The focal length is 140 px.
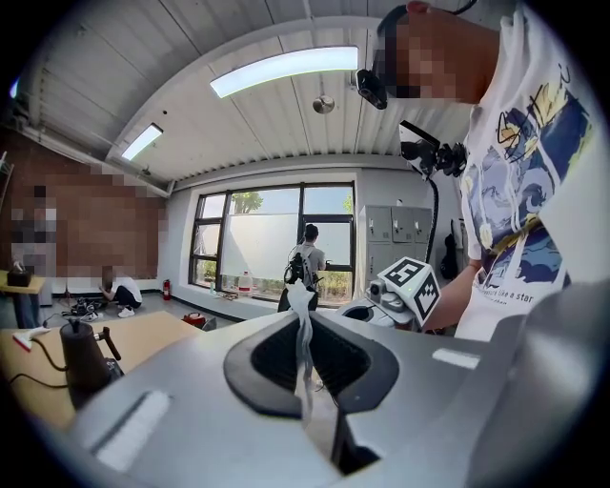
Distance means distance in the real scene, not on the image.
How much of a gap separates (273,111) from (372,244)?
2011 mm

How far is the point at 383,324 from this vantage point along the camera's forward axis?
0.522 feet

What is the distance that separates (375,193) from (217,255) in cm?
316.2

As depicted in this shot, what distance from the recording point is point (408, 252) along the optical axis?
1.470m

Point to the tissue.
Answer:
[301, 334]

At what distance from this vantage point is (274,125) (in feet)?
5.274

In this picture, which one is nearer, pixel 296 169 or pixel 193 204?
pixel 296 169

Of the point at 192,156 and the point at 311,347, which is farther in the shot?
the point at 192,156

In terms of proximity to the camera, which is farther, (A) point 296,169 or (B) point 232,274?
(B) point 232,274

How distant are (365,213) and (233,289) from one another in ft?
8.810

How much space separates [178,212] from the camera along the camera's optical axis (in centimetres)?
278.4

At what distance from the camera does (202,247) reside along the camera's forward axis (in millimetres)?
2897

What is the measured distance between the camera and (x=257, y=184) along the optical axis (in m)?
2.681

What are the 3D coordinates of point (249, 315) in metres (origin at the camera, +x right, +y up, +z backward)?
(-0.931, -1.243, -2.202)

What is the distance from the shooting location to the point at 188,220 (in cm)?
275.2

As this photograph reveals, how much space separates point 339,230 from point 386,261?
3.437 feet

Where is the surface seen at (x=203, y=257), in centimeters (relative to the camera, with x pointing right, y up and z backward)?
(-224.7, -33.6, -282.7)

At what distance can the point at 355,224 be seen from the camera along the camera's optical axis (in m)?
2.313
